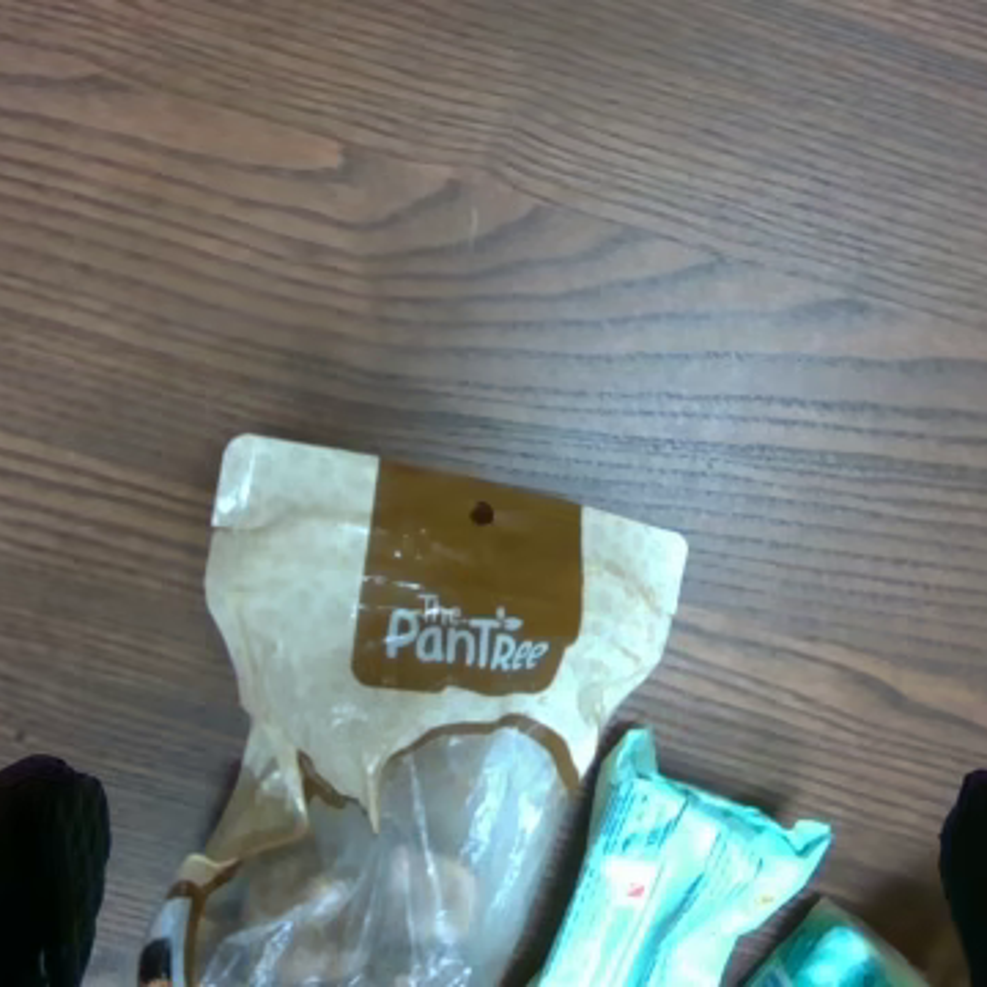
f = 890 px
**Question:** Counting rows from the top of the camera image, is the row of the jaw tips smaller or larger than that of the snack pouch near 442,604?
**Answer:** larger

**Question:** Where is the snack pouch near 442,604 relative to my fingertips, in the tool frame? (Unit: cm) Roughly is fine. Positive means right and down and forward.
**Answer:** [-2, 7, 14]

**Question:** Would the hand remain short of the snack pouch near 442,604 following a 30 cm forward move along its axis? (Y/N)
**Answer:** N

